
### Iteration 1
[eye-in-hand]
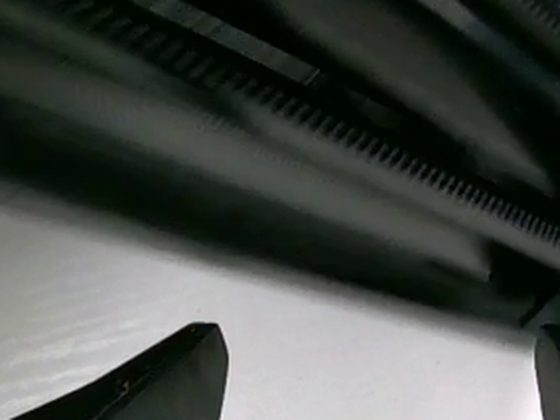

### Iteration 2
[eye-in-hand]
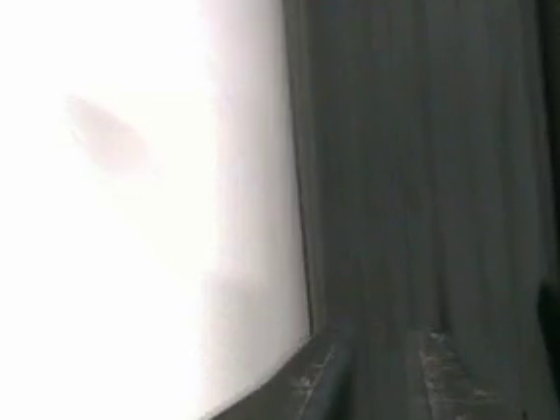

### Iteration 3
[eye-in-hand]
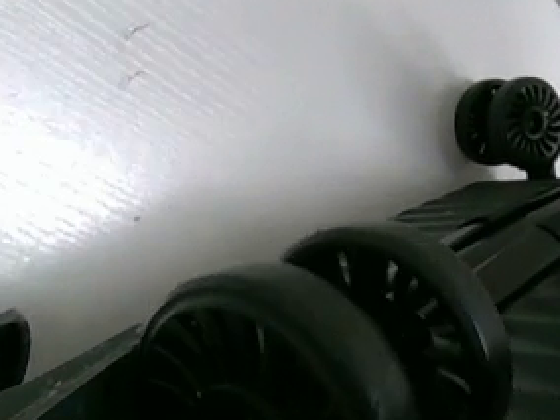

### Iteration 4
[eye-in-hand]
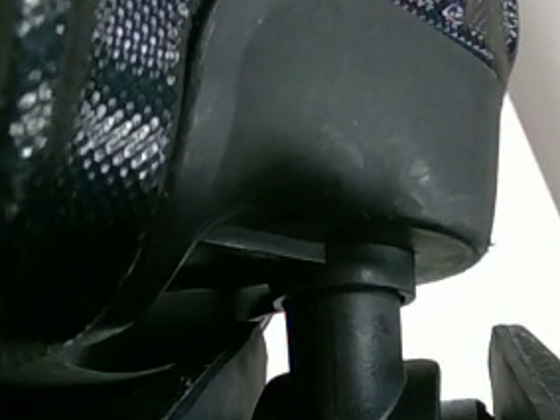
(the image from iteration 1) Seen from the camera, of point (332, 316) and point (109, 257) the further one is point (332, 316).
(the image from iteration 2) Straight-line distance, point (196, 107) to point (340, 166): 1.8 in.
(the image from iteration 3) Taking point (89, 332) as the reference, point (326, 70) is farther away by 3.2 in.
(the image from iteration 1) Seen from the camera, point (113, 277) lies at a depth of 7.3 in.
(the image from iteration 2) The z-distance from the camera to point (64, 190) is 7.9 in.
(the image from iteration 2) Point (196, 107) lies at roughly 9.0 in from the camera.
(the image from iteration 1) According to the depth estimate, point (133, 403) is 4.2 in from the camera.
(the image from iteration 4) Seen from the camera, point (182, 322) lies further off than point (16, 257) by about 1.3 in.
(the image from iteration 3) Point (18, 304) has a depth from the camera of 10.3 in.
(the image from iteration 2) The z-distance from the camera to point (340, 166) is 9.2 in.
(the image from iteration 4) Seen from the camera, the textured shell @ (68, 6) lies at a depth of 3.3 in.
